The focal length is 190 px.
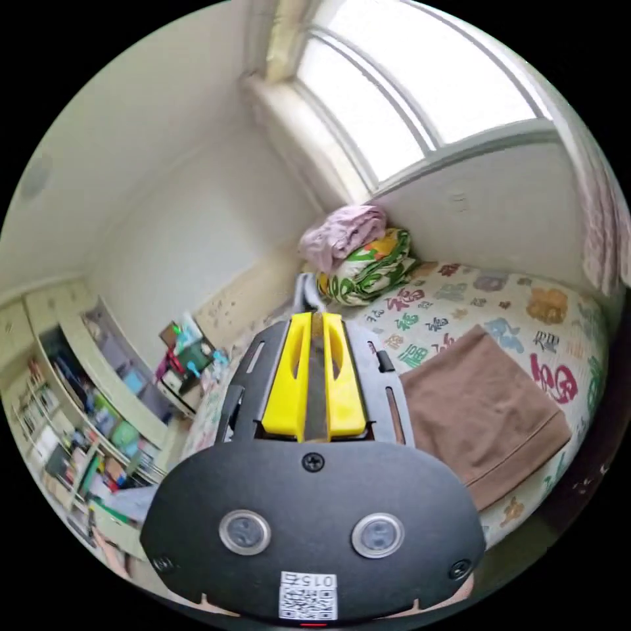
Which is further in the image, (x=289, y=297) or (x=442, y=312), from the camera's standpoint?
(x=289, y=297)

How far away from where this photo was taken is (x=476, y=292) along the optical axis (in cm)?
69.2

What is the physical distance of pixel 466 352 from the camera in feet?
1.699

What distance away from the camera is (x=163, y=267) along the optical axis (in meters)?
2.005

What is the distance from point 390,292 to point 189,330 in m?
2.480

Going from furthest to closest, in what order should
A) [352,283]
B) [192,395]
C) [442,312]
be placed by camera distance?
[192,395] → [352,283] → [442,312]

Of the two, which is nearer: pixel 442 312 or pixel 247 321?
pixel 442 312

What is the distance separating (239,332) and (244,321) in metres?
0.169

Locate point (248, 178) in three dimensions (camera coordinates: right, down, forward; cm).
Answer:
(-86.3, -181.4, 185.3)

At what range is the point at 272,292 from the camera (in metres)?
2.407

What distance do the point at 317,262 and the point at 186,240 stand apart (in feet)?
6.335

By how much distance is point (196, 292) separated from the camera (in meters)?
2.224

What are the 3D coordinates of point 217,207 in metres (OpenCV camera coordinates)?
(-1.263, -1.461, 1.915)

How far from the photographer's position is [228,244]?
6.936 feet

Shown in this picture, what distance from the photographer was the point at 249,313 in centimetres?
241.7

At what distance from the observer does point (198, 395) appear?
78.94 inches

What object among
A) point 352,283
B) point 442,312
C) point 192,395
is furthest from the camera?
point 192,395

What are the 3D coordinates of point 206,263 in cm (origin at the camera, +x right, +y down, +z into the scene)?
(-145.3, -77.8, 213.5)

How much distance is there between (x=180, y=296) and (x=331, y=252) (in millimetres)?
2222

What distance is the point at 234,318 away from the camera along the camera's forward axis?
7.853ft

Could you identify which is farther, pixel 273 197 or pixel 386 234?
pixel 273 197

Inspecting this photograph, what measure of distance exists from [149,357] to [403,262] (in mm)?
3616

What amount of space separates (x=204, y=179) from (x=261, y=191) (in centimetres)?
81.1
